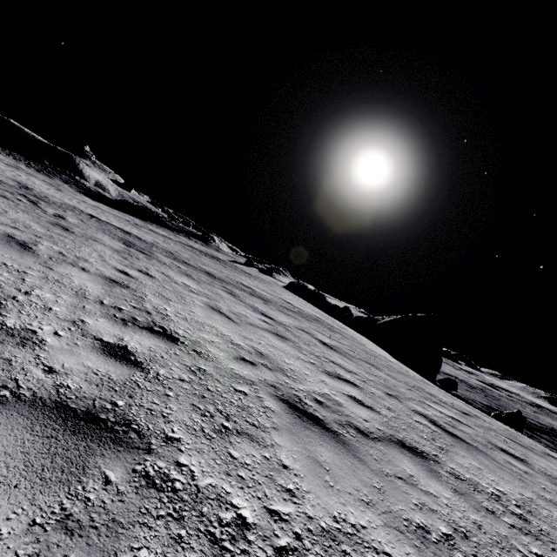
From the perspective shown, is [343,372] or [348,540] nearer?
[348,540]

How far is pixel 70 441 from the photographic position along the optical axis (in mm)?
1732

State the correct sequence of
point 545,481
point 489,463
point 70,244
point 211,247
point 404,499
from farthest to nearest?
point 211,247, point 70,244, point 545,481, point 489,463, point 404,499

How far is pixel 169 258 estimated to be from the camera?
13133 millimetres

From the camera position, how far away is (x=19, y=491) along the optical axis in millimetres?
1355

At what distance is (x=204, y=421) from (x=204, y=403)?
30 cm

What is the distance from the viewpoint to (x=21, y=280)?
3631mm

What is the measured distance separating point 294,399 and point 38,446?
9.67 feet

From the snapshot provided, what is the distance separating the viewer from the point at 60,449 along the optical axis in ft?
5.43

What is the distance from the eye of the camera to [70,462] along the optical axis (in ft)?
5.27

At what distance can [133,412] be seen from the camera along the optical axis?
2229mm

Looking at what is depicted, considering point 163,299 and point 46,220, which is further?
point 46,220

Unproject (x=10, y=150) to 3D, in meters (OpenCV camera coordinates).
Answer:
(-41.73, -19.81, 43.28)

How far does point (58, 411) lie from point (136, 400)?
0.57 metres

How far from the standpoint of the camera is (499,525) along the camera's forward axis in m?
3.10

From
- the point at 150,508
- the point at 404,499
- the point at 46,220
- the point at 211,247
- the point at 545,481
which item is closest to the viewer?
the point at 150,508

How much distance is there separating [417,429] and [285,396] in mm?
2911

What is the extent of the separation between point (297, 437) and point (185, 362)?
1603 millimetres

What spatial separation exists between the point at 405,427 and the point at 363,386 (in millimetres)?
1472

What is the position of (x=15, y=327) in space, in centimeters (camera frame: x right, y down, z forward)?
(-246, 46, 261)

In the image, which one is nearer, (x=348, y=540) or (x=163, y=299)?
(x=348, y=540)

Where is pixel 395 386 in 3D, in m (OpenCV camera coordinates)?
(3.30, 3.05, 7.84)

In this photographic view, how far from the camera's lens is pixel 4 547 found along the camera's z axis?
114cm
